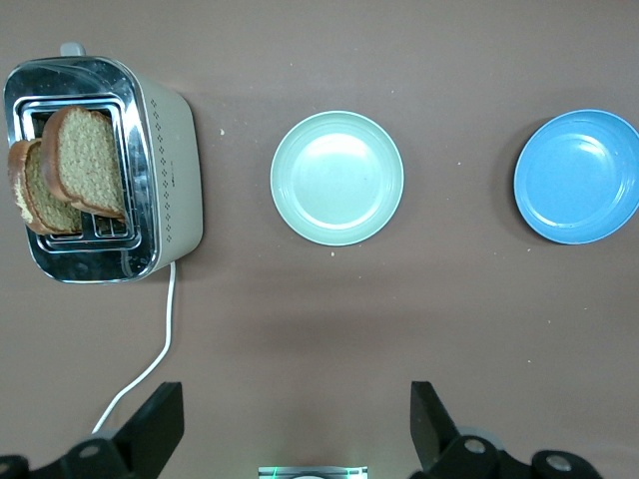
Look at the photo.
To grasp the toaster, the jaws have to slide left.
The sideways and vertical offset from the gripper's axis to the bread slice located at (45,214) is 11.2 inches left and 2.8 inches up.
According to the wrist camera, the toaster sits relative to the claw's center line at 7.0 inches up.
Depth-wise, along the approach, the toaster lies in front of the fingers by 11.3 inches.
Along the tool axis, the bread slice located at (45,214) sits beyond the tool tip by 9.8 inches.
